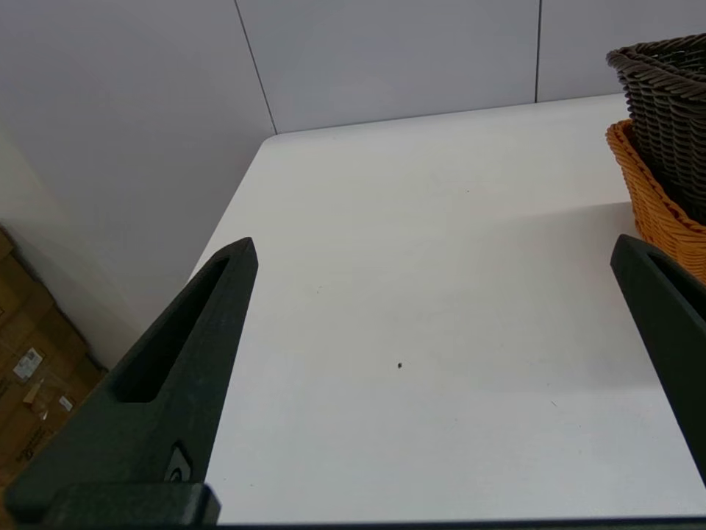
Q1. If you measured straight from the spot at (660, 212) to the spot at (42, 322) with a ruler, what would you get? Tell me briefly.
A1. 46.4 inches

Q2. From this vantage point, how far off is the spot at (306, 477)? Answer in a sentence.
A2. It's 12.2 inches away.

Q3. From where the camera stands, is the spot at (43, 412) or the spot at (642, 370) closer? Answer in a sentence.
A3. The spot at (642, 370) is the nearer one.

